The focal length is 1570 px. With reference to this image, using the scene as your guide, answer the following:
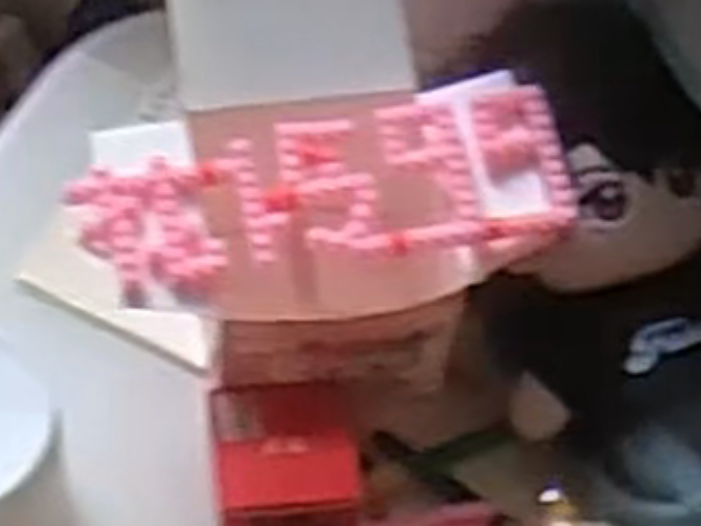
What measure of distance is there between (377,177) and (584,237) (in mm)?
80

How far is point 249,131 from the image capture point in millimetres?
583

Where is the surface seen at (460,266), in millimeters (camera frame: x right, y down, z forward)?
(39, 1, 565)

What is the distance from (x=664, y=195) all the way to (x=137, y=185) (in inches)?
7.65

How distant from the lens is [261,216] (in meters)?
0.562

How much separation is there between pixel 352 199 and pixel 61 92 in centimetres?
18.6

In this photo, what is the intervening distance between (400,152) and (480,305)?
2.87 inches

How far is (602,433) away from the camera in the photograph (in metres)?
0.591

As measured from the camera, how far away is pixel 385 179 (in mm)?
573

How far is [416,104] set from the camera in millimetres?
587

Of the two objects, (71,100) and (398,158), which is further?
(71,100)

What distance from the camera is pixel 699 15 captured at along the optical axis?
1.829ft

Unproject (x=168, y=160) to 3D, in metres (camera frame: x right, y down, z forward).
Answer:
(-0.066, -0.037, 0.571)

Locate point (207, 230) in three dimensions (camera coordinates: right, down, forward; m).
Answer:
(-0.051, -0.011, 0.563)

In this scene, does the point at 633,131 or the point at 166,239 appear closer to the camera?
the point at 166,239

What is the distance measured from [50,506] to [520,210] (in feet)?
0.674

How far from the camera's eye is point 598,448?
1.947 feet

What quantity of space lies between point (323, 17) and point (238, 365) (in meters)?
0.140

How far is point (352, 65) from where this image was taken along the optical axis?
1.997 feet

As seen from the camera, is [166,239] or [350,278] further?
[350,278]

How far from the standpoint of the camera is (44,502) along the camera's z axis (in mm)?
583

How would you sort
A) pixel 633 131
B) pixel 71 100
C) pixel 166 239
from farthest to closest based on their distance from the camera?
pixel 71 100 > pixel 633 131 > pixel 166 239

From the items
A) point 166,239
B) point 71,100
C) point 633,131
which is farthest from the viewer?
point 71,100
